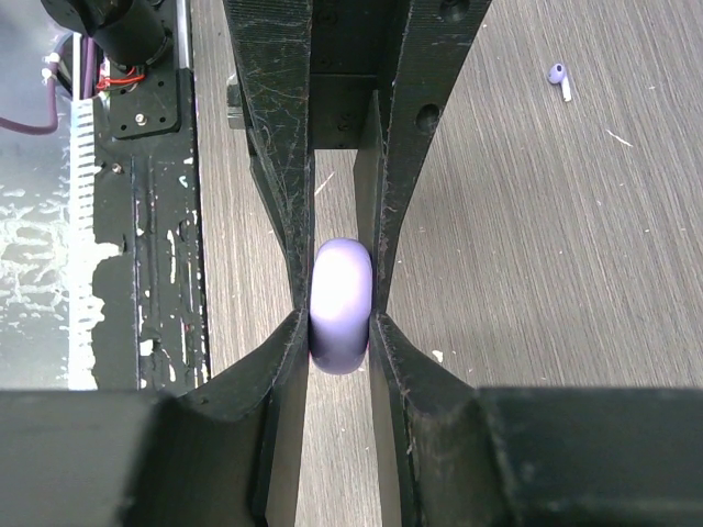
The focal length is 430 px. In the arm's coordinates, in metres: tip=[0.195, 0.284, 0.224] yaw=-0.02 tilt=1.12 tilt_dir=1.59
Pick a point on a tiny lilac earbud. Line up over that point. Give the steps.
Tiny lilac earbud: pixel (557, 76)
Where the gripper would land: (339, 320)
Offset right in the picture ≈ 0.171 m
Offset up in the picture ≈ 0.233 m
Picture right, in the arm's axes = (cos(yaw), sin(yaw)) = (cos(-0.02), sin(-0.02)) = (1.000, -0.020)
Picture up, in the arm's axes = (-sin(yaw), cos(yaw)) = (0.020, 1.000)
Move = offset right · picture right + offset up · picture up = 0.171 · (1.000, -0.020) + 0.233 · (0.020, 1.000) = (0.176, 0.230) m
Goal = tip + move = (0.195, 0.284) + (0.176, 0.230) = (0.371, 0.514) m
Length of the move = √(0.176² + 0.230²) = 0.290 m
Lined up before the move (within 0.02 m)? 0.290 ≥ 0.02, so no
